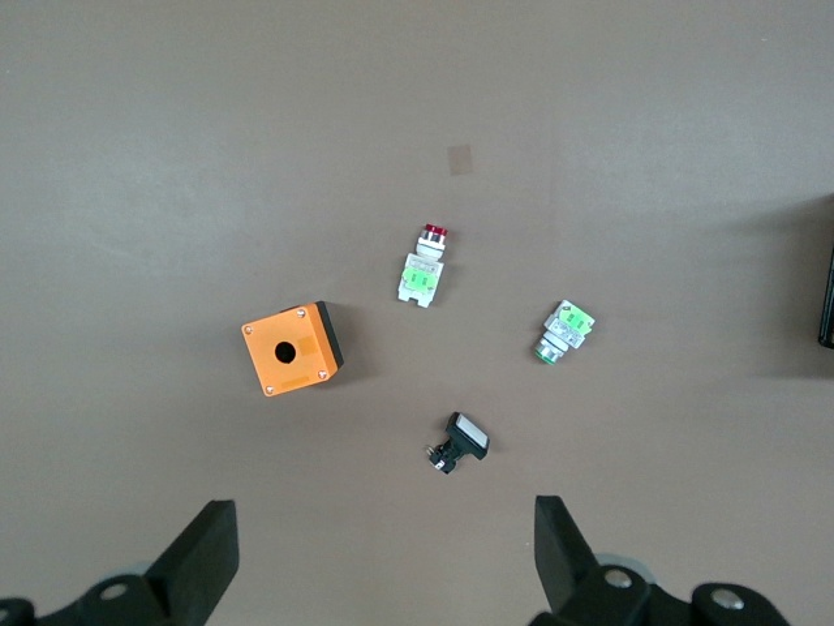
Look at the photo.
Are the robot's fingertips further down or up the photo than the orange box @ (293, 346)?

Down

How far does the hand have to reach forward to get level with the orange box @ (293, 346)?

About 33.2 cm

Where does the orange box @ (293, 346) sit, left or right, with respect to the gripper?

Left

